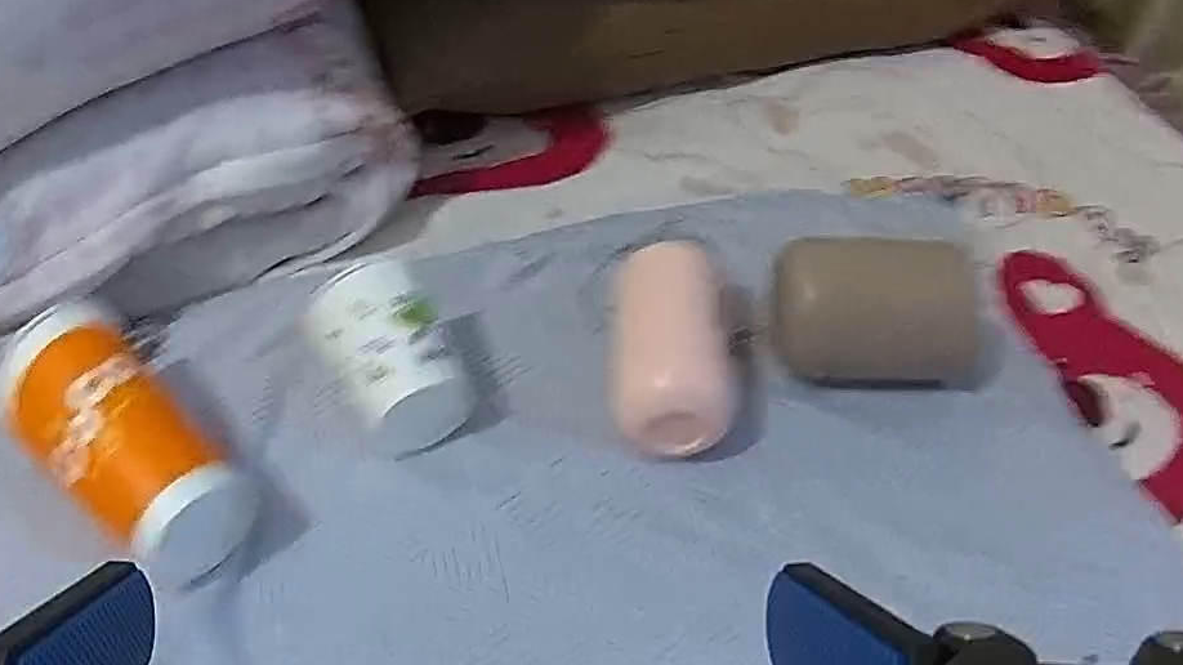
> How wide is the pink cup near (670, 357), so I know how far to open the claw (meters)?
0.056 m
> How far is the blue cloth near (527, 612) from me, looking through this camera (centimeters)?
41.2 cm
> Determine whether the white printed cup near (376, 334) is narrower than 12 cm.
Yes
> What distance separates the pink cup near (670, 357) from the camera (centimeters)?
44.3 cm
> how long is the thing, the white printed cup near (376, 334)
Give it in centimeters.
9.6 cm
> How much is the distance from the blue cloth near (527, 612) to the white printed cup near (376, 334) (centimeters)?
14.9 cm
